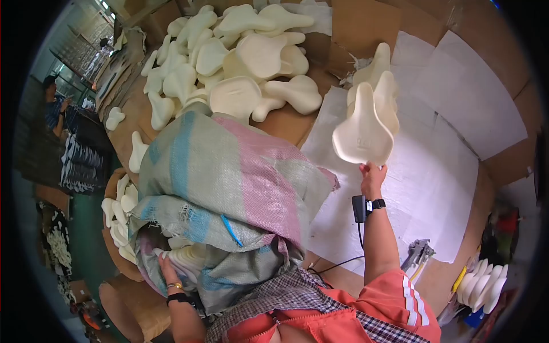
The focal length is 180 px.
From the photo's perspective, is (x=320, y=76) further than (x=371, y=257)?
Yes

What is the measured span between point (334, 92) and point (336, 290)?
68.6 cm

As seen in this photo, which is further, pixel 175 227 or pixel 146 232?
pixel 146 232

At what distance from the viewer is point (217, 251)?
0.326 meters

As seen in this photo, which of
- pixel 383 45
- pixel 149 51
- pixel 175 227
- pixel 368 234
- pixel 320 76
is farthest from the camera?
pixel 149 51

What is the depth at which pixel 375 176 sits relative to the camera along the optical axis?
0.447 m

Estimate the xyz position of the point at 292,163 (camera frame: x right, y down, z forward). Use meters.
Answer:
(0.029, -0.010, 0.431)

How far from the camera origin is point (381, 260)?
11.71 inches

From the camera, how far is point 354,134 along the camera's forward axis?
509mm

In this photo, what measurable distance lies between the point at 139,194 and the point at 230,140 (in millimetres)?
473

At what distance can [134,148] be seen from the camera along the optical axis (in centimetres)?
74.2

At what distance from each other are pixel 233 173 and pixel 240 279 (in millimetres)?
252

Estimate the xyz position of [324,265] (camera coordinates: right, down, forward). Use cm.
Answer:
(14.4, 32.4, 50.0)

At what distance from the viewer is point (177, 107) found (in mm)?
789

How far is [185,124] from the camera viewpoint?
423mm

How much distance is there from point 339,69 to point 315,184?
2.015ft

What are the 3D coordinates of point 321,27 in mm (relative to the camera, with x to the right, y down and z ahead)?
(179, -616, 574)

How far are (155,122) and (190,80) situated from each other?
290mm

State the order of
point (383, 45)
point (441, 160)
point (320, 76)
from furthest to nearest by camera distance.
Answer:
point (320, 76)
point (441, 160)
point (383, 45)

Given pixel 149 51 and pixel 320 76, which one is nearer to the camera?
pixel 320 76

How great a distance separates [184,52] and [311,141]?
2.834 ft

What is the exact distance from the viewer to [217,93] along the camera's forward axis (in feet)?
1.771

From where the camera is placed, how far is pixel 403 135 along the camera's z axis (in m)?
0.572
